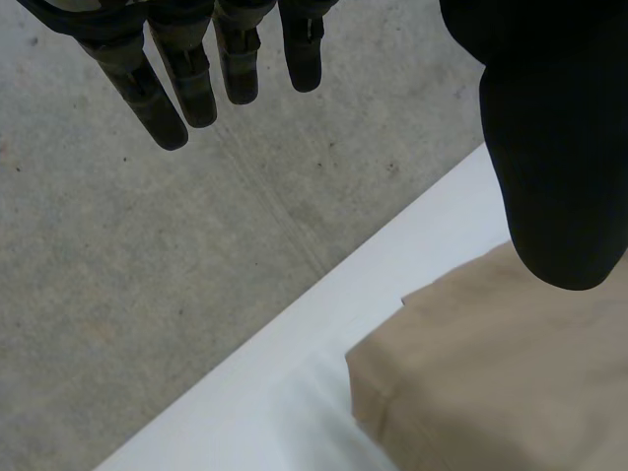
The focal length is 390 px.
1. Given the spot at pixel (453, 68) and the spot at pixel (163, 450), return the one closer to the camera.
The spot at pixel (163, 450).
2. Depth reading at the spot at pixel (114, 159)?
About 52.3 centimeters.
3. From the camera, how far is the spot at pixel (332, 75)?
It's roughly 63.3 centimeters from the lens.
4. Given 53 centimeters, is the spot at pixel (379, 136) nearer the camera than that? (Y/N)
N
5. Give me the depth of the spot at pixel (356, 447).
Approximately 30.6 centimeters.
